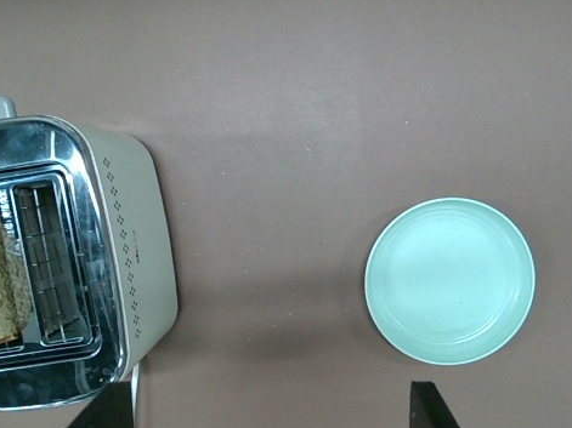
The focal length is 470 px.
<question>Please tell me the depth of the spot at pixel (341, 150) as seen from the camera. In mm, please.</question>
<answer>558</answer>
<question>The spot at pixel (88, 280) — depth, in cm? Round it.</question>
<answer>40</answer>
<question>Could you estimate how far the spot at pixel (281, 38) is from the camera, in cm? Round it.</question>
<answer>55</answer>
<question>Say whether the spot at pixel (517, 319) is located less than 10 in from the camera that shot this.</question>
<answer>No</answer>
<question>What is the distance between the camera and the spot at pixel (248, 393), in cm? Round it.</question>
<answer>59</answer>
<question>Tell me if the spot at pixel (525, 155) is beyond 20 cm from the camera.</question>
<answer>Yes</answer>
